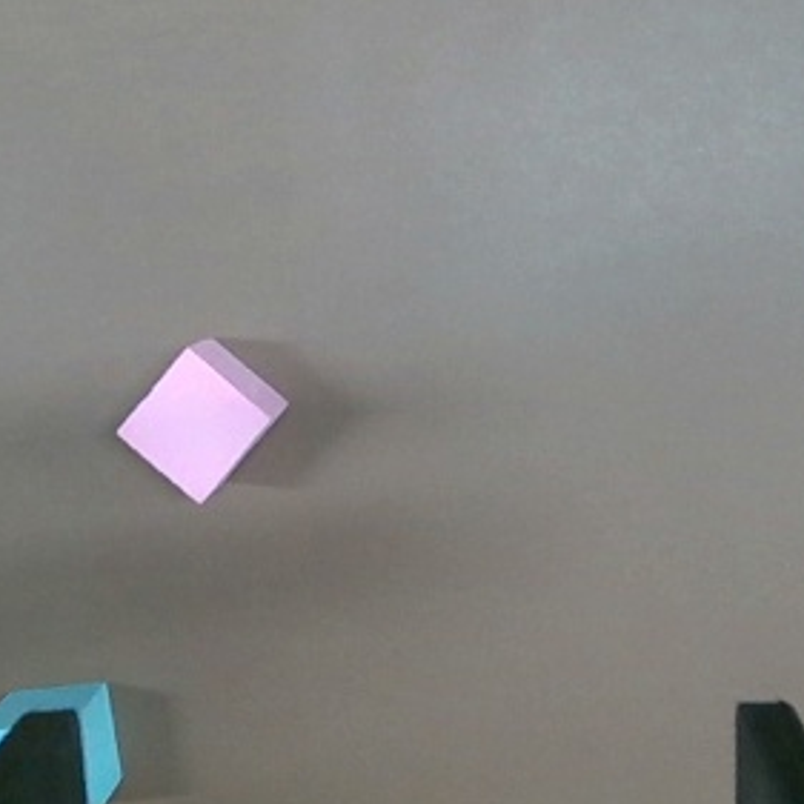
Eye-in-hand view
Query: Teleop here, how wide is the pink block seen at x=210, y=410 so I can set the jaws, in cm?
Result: The real width of the pink block seen at x=210, y=410 is roughly 7.1 centimeters.
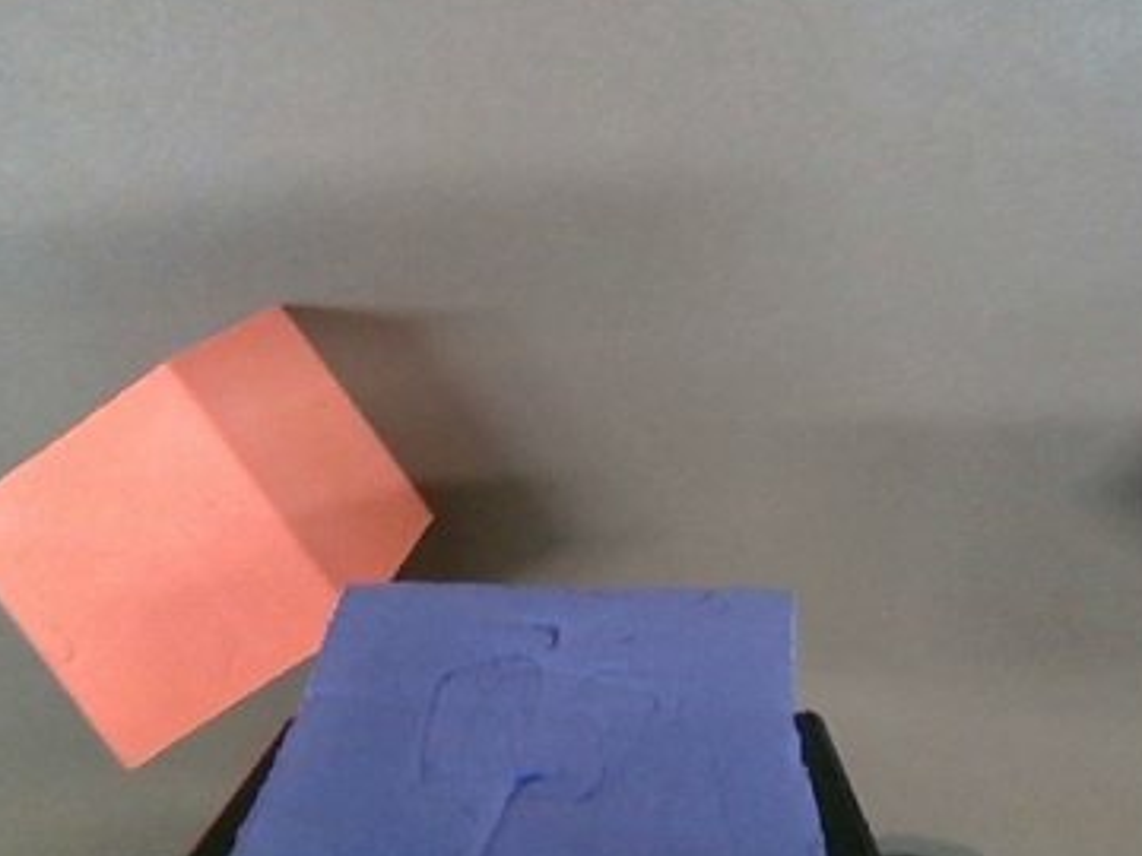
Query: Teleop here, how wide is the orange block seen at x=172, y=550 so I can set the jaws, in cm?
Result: The real width of the orange block seen at x=172, y=550 is roughly 8.0 centimeters.
